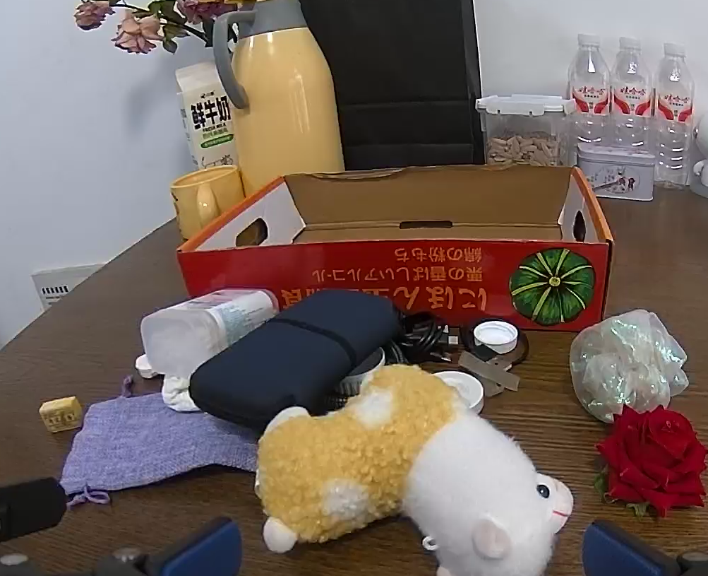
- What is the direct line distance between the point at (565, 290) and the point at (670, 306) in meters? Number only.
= 0.118
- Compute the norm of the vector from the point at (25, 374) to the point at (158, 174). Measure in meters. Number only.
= 0.692
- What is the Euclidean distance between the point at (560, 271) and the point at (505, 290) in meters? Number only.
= 0.040
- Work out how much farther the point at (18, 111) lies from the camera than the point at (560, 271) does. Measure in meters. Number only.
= 0.764
